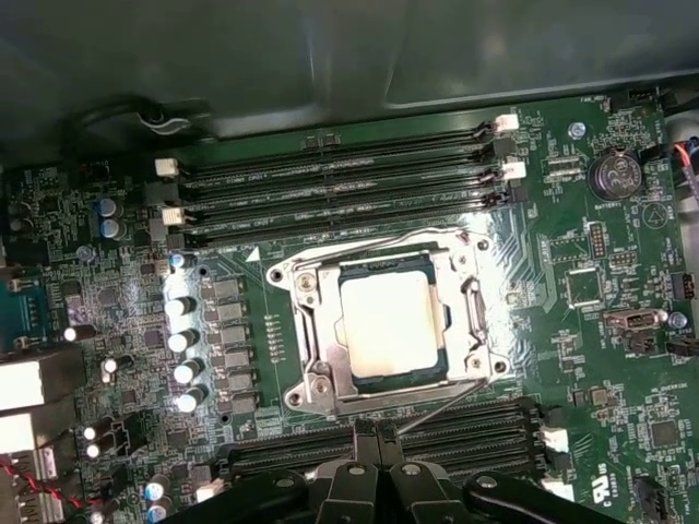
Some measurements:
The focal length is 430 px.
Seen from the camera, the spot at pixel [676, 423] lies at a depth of 8 inches.
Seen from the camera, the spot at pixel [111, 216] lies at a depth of 7 inches.
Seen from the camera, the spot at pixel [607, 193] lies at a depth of 8 inches.
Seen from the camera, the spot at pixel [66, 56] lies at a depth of 5 inches.
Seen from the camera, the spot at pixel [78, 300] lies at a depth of 7 inches.
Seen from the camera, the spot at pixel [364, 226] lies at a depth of 8 inches.
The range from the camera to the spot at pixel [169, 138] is 7 inches.
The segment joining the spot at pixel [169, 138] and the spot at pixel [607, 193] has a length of 8 inches.
